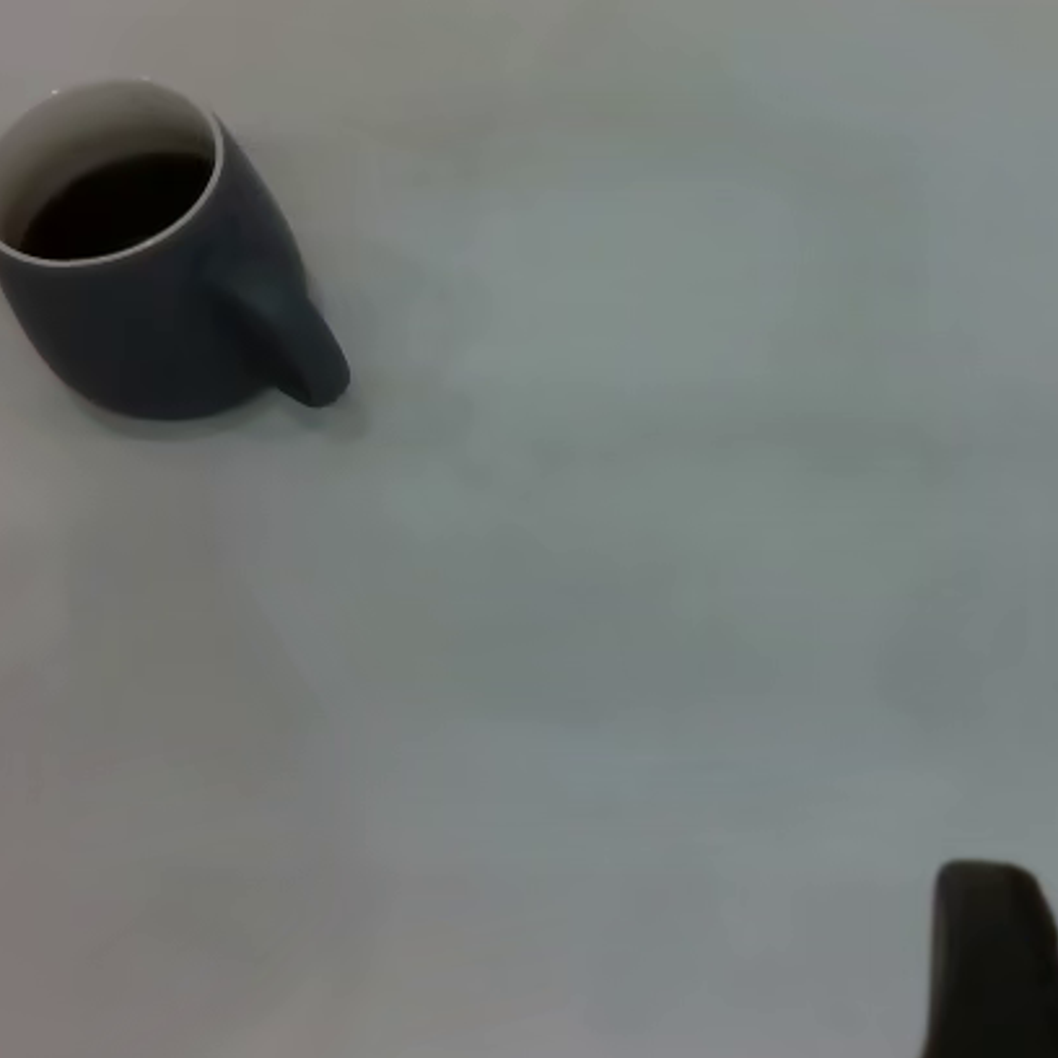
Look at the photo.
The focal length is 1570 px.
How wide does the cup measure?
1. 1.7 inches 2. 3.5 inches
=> 2. 3.5 inches
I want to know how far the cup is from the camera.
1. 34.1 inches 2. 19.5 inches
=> 2. 19.5 inches
